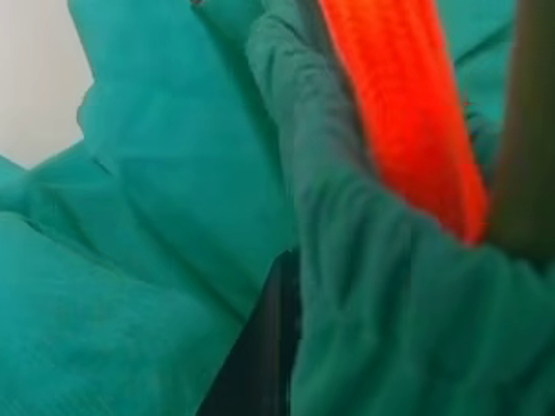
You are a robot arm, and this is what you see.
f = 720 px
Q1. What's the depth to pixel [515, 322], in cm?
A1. about 5.4 cm

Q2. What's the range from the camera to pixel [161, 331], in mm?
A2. about 98 mm

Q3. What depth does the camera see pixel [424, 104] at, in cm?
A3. about 6.2 cm

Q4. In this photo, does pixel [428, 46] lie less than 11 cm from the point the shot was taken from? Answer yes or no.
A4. yes

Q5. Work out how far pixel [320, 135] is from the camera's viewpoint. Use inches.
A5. about 2.4 in

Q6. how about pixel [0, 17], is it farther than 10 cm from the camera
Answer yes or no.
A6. yes

